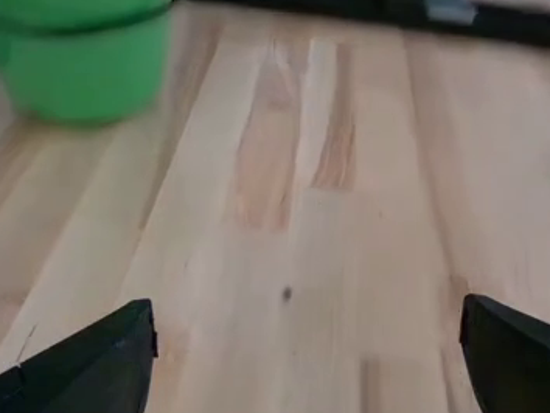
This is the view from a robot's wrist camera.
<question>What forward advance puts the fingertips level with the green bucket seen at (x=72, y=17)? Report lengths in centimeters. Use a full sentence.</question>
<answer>Looking down the gripper's axis, the fingertips are behind the green bucket seen at (x=72, y=17) by 22.5 cm.</answer>
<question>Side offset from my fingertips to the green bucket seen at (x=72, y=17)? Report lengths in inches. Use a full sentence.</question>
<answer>The arm's lateral step to align the jaws with the green bucket seen at (x=72, y=17) is 5.0 in left.</answer>
